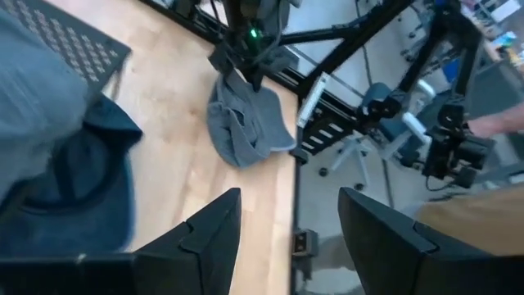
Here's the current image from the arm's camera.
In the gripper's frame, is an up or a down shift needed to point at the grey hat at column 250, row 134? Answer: Down.
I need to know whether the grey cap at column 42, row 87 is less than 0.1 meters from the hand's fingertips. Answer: Nope.
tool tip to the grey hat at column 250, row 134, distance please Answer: 0.445 meters.
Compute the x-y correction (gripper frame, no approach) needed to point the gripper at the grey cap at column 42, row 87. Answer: Left 0.165 meters / up 0.034 meters.
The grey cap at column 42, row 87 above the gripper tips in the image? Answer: Yep.
